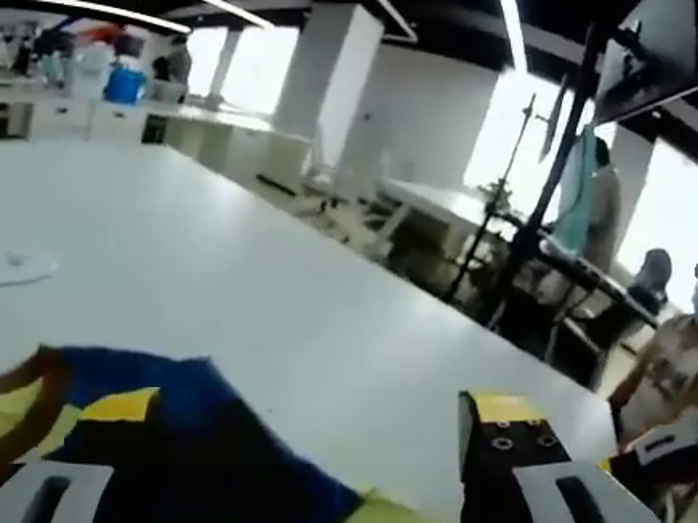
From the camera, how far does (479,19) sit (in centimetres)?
298.2

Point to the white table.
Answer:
(183,243)

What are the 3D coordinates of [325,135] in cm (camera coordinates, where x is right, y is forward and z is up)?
(-27.0, 409.8, 159.7)

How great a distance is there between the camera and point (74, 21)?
3.01m

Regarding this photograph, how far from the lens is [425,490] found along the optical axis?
192mm

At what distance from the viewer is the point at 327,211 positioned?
3.08m

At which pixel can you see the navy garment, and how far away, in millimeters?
[183, 467], 144 millimeters

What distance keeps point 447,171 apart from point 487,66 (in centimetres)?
166.9

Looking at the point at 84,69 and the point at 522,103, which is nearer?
the point at 84,69

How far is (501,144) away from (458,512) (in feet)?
15.15

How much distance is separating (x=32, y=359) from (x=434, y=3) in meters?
4.42

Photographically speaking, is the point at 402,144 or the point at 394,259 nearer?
the point at 394,259

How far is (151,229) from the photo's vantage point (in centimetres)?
38.5

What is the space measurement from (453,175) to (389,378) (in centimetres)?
445.8

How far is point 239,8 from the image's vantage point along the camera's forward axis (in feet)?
13.63

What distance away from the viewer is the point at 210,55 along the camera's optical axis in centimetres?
482.9

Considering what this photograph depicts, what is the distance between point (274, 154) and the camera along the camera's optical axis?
314.6 cm

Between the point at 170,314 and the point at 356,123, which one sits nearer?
the point at 170,314

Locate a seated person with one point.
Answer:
(679, 371)

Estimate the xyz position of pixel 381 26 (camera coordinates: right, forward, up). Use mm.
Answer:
(561, 3961, 3292)
